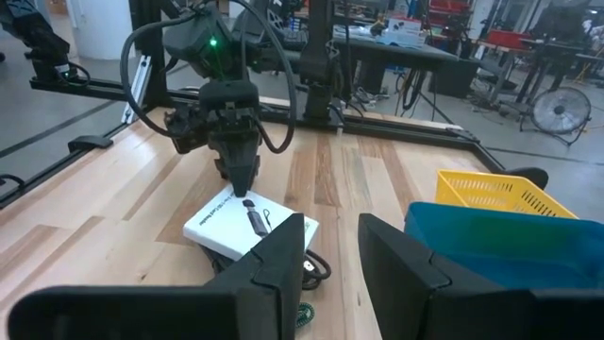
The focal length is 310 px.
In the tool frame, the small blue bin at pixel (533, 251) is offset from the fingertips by 0.28 meters to the right, 0.17 meters down and 0.23 meters forward.
